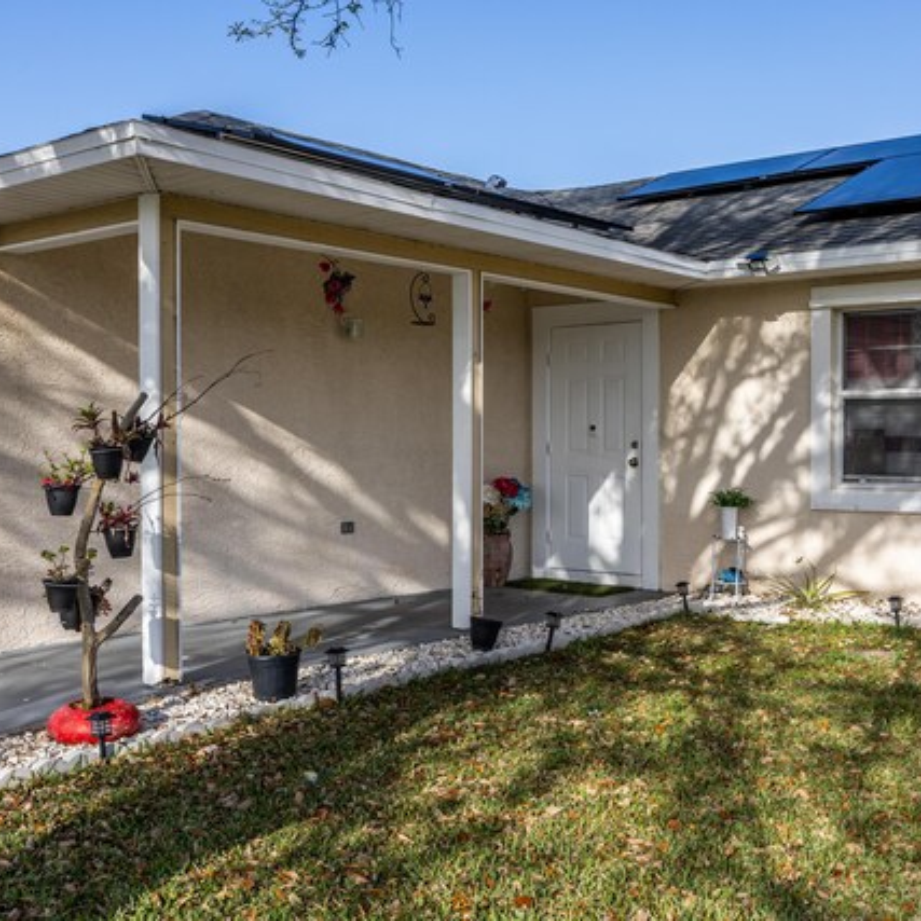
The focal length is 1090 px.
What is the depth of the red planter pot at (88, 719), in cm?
432.0
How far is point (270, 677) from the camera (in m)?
4.86
